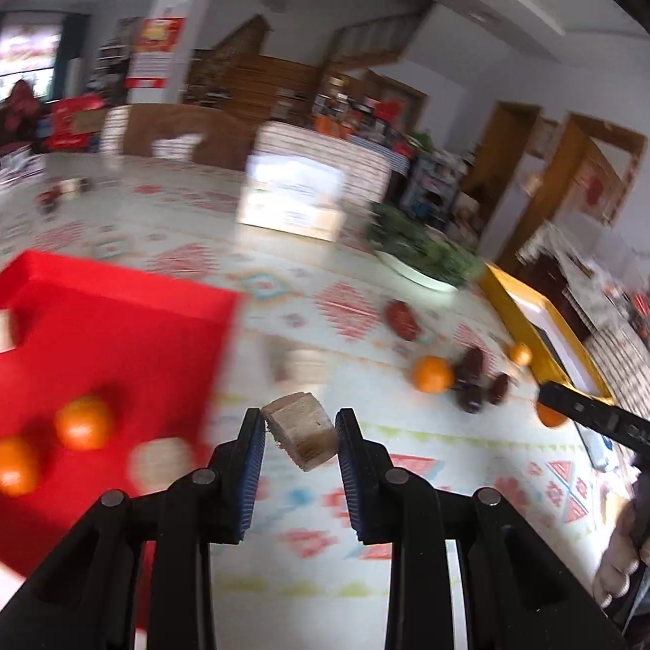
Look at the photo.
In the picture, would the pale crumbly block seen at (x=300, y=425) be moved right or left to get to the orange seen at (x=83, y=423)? left
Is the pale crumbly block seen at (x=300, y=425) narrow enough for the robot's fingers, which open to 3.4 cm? yes
